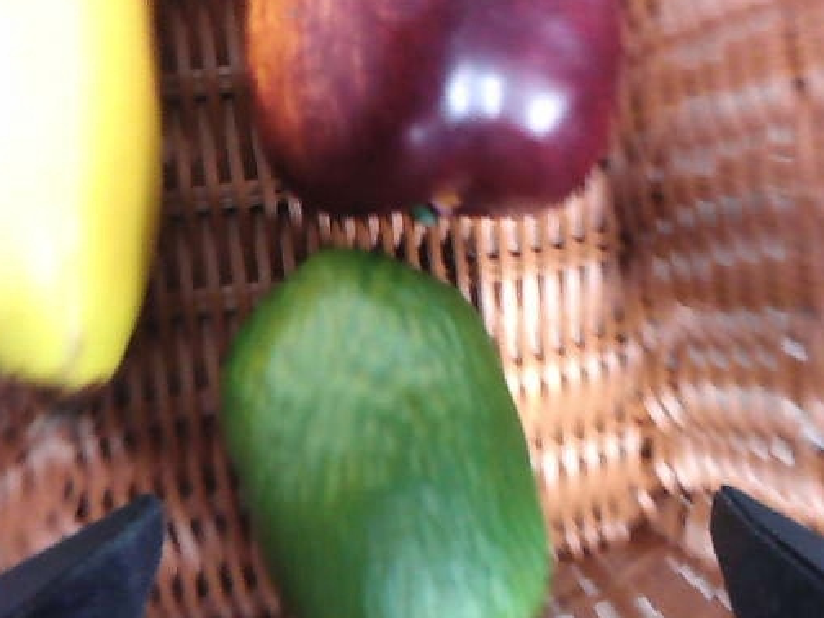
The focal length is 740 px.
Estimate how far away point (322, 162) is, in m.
0.123
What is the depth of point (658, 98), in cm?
16.2
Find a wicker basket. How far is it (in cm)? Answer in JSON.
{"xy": [756, 267], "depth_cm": 14.9}
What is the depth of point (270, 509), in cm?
12.3
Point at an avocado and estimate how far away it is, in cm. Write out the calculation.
Location: (388, 470)
Edge pixels: (251, 518), (521, 425)
Size in the image = sqrt((521 - 251)^2 + (518 - 425)^2) = 286 px
True size ≈ 5.0 cm
Depth = focal length * true size / size in the image = 740 * 5.0 / 286 = 12.9 cm
